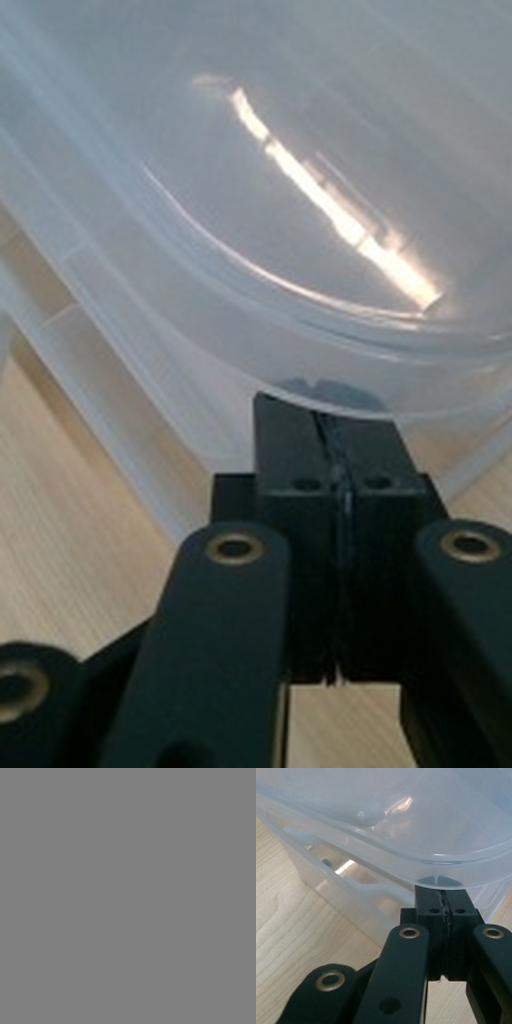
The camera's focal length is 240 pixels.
Q: How far is the lid lip located at 449,873 from where the picture was taken, in cm?
A: 11.6
Q: Estimate the distance from the camera to pixel 284,862. Give it in cm.
A: 27.6
Q: Report the depth difference of pixel 259,920 with respect to pixel 421,872. Give it in cm.
A: 13.4
Q: Along the viewing direction, how far away is pixel 491,933, in cm?
A: 7.6
Q: Next, the distance between pixel 259,920 and the lid lip located at 449,873. Give it in cm.
A: 20.6
Q: Pixel 369,919 or pixel 413,928: which one is farther away from the camera?
A: pixel 369,919
